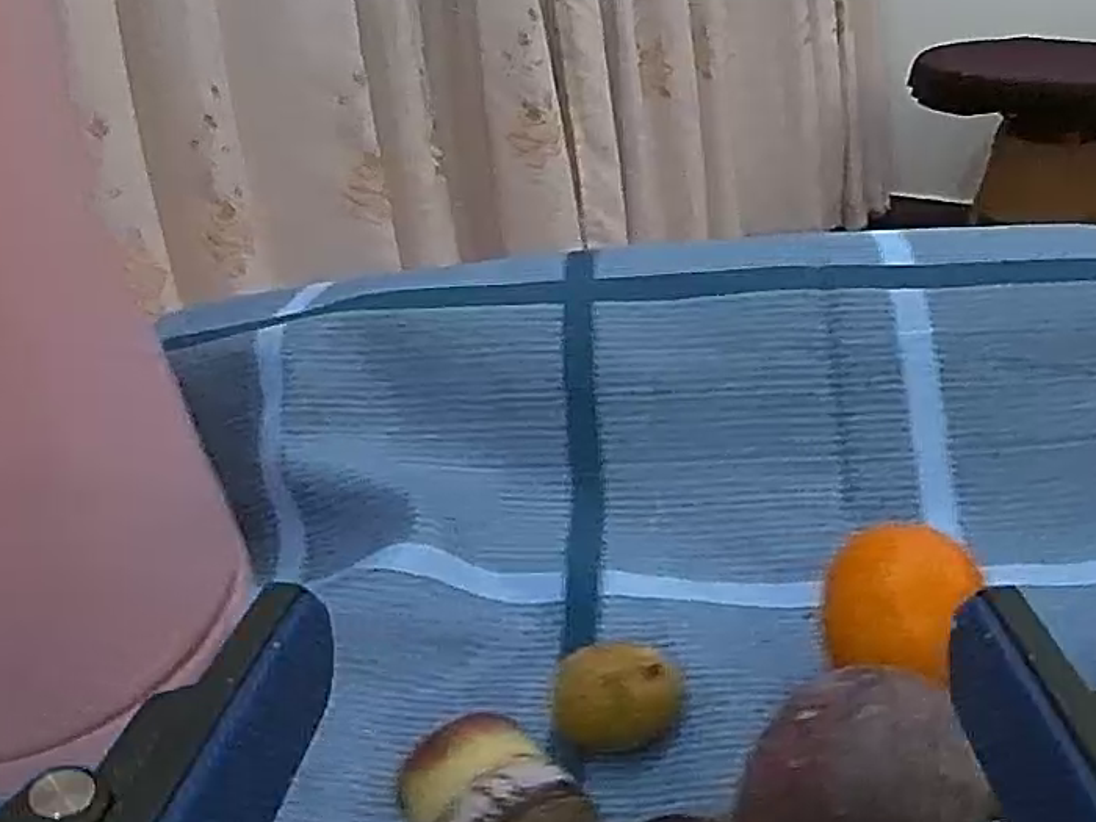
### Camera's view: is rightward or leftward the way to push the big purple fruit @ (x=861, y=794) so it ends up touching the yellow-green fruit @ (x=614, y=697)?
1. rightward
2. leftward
2

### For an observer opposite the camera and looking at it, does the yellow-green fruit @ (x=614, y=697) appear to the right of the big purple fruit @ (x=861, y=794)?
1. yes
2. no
1

